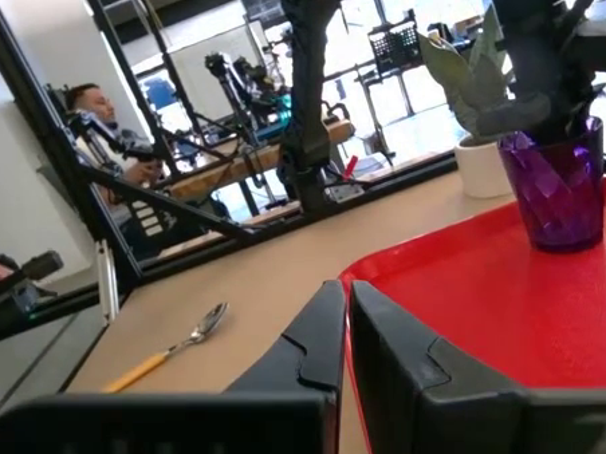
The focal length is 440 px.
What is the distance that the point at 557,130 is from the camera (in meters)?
0.395

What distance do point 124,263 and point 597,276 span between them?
2.561ft

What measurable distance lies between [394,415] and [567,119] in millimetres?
407

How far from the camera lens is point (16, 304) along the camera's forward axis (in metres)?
0.895

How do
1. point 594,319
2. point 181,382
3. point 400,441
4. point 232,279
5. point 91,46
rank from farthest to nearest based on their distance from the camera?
point 91,46, point 232,279, point 181,382, point 594,319, point 400,441

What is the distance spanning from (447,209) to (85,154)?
63.8cm

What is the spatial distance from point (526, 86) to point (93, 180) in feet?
2.350

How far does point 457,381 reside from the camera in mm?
61

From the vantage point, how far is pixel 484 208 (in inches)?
24.19

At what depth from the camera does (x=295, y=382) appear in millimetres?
60

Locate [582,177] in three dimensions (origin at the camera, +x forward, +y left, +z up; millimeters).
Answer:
(399, -260, 46)

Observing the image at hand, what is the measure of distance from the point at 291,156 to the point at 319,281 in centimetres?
26.0

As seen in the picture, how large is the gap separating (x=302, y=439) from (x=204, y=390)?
45.4cm

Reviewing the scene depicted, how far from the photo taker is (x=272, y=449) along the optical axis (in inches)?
1.40

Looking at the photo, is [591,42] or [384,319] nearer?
[384,319]

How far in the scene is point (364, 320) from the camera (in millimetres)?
87

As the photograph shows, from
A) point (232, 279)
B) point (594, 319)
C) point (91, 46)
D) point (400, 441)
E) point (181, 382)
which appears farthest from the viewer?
point (91, 46)

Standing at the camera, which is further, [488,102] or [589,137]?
[488,102]

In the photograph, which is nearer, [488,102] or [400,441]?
[400,441]

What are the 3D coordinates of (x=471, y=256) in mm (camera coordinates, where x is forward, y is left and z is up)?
(499, -194, -34)

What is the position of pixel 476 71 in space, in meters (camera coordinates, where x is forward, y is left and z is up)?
(0.587, -0.235, 0.210)

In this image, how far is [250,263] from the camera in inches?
30.35

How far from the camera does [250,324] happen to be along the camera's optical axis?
1.817 ft
